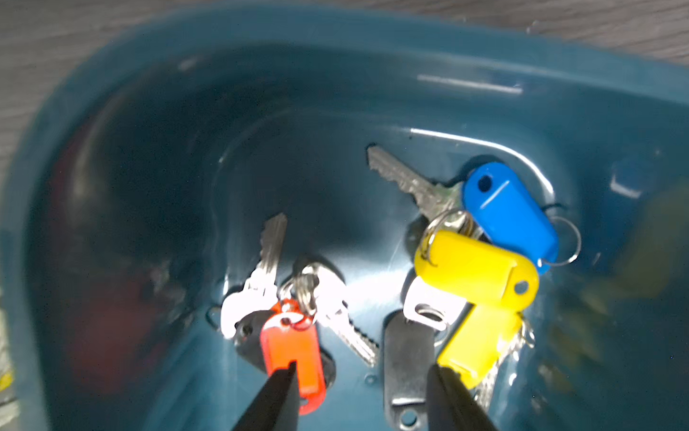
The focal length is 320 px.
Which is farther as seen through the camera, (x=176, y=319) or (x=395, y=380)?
(x=395, y=380)

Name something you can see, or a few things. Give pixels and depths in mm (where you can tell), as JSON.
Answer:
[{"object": "black tag", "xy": [406, 367], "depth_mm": 137}, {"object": "box", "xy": [287, 21]}, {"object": "red tag", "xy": [294, 348], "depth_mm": 130}]

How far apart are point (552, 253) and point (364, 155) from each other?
7.9 cm

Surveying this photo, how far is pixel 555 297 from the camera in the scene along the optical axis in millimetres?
126

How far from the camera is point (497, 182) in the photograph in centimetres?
11.2

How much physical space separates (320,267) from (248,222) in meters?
0.032

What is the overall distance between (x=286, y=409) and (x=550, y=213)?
0.113 metres

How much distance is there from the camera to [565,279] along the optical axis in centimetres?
12.3

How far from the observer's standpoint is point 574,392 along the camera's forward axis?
4.59 inches

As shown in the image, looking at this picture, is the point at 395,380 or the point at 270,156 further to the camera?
the point at 395,380

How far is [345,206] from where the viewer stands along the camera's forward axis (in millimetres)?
121

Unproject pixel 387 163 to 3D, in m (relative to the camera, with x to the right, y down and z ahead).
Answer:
(0.016, -0.018, 0.116)

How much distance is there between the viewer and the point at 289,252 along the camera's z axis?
12.5cm

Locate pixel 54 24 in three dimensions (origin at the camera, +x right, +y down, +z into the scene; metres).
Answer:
(-0.092, -0.057, 0.103)

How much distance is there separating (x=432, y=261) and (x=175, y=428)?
10.9 centimetres

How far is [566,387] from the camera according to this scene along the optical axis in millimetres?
121

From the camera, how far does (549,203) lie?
4.75 inches
